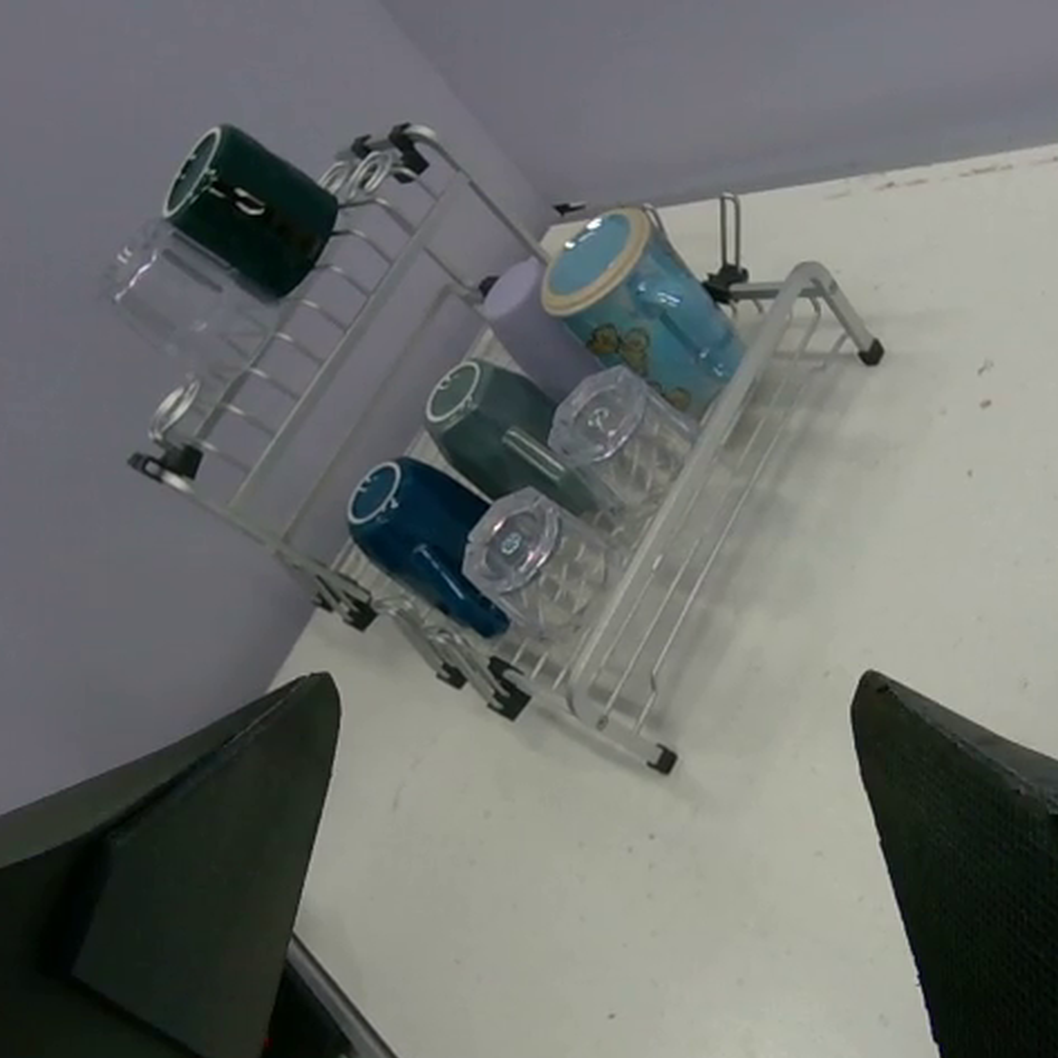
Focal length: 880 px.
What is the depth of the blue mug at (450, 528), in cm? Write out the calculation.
Physical span ≈ 7.2 cm
Opposite edges: (411, 587), (474, 495)
Apparent span = √((474 − 411)² + (587 − 495)²) = 112 px
Distance from the camera = focal length × physical span / apparent span = 880 × 7.2 / 112 = 56.6 cm
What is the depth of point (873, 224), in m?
0.640
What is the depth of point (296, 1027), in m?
0.582
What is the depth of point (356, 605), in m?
0.670
